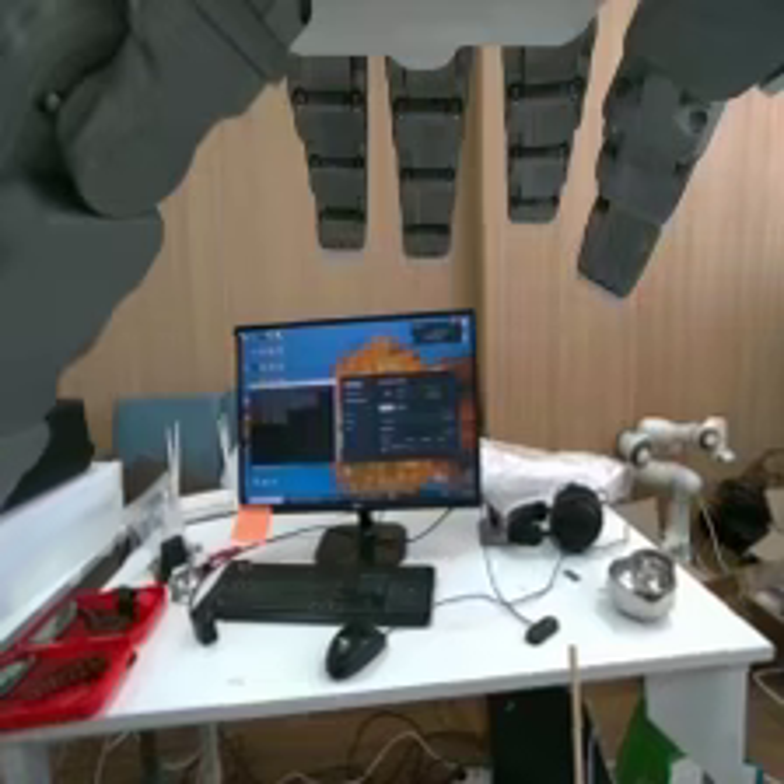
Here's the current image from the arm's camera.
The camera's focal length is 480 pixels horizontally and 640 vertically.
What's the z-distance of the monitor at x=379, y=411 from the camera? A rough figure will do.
106 centimetres.

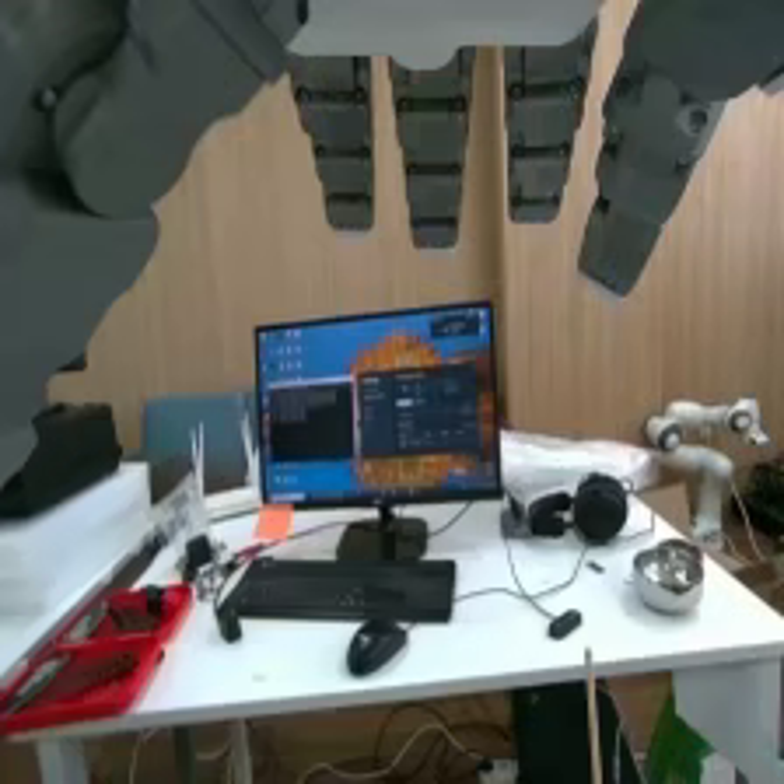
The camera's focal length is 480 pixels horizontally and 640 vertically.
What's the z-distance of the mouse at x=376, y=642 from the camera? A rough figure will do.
74 centimetres.

